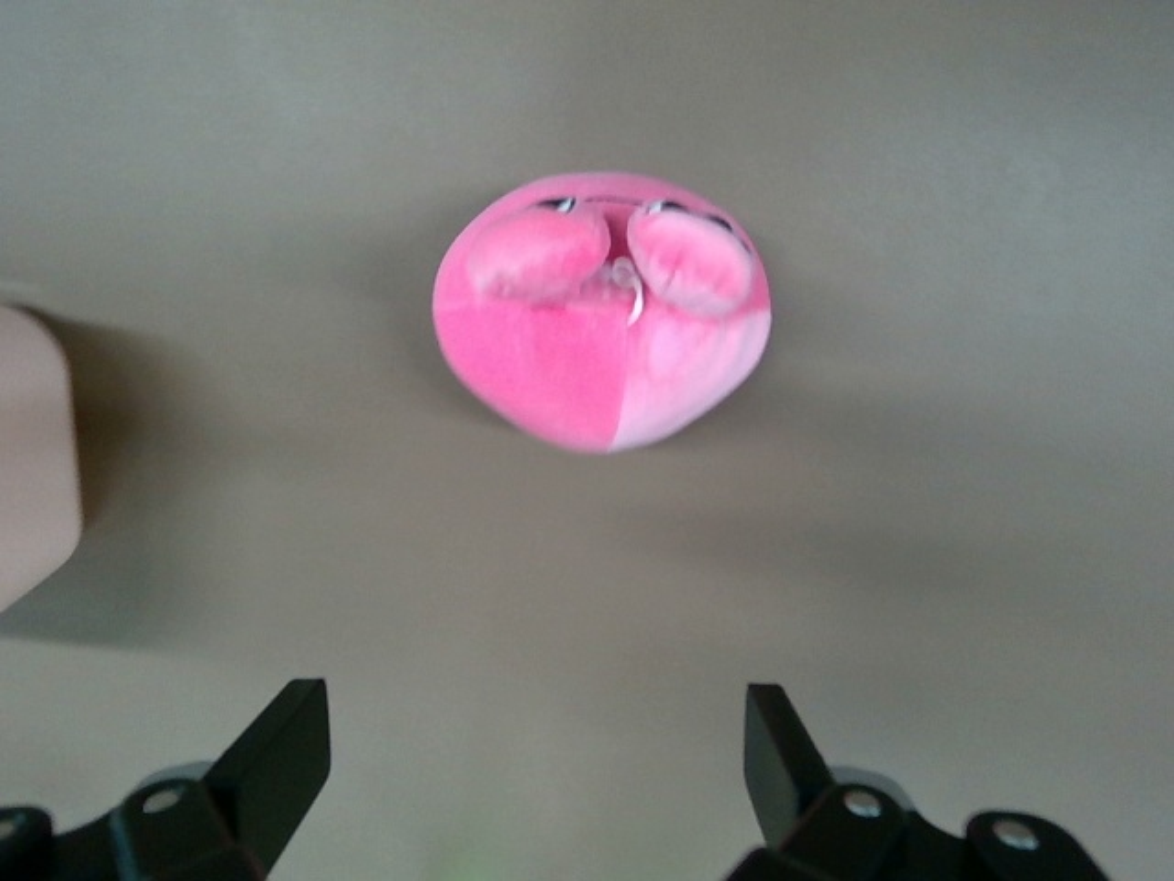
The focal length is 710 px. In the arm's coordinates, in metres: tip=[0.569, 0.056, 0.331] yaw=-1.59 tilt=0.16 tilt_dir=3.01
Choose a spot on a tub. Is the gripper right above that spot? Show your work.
Tub: pixel (28, 461)
Where the gripper would land: (574, 443)
Offset right in the image ≈ -0.334 m
Offset up in the image ≈ -0.019 m
Image right, in the arm's axes = (cos(yaw), sin(yaw)) = (cos(-1.59), sin(-1.59)) = (-0.019, -1.000)
Image up, in the arm's axes = (-sin(yaw), cos(yaw)) = (1.000, -0.019)
Move = offset right · image right + offset up · image up = -0.334 · (-0.019, -1.000) + (-0.019) · (1.000, -0.019) = (-0.013, 0.334) m
Goal = tip + move = (0.569, 0.056) + (-0.013, 0.334) = (0.556, 0.390) m
Length of the move = √((-0.013)² + 0.334²) = 0.334 m
Lined up (within 0.02 m)? 0.334 ≥ 0.02, so no
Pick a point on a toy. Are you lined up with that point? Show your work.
Toy: pixel (604, 340)
Where the gripper would land: (574, 443)
Offset right in the image ≈ 0.016 m
Offset up in the image ≈ 0.059 m
Image right, in the arm's axes = (cos(yaw), sin(yaw)) = (cos(-1.59), sin(-1.59)) = (-0.019, -1.000)
Image up, in the arm's axes = (-sin(yaw), cos(yaw)) = (1.000, -0.019)
Move = offset right · image right + offset up · image up = 0.016 · (-0.019, -1.000) + 0.059 · (1.000, -0.019) = (0.059, -0.017) m
Goal = tip + move = (0.569, 0.056) + (0.059, -0.017) = (0.628, 0.039) m
Length of the move = √(0.059² + (-0.017)²) = 0.061 m
Lined up (within 0.02 m)? 0.061 ≥ 0.02, so no
